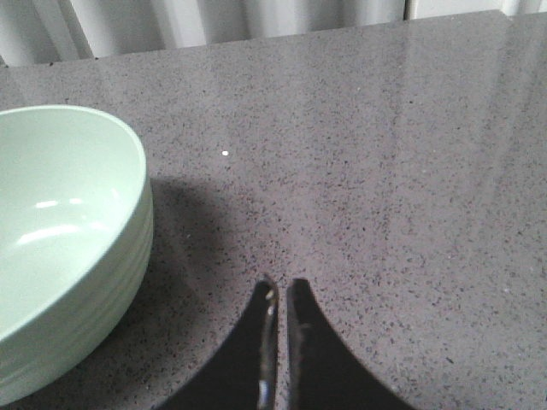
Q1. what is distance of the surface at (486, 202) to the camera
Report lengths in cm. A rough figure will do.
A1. 31 cm

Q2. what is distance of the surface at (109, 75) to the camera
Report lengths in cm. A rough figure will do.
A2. 53 cm

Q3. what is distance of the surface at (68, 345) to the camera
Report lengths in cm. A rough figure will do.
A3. 19 cm

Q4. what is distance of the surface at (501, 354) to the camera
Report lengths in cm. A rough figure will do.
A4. 23 cm

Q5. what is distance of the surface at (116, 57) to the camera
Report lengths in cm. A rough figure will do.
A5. 57 cm

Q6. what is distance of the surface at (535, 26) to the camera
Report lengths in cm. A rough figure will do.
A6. 51 cm

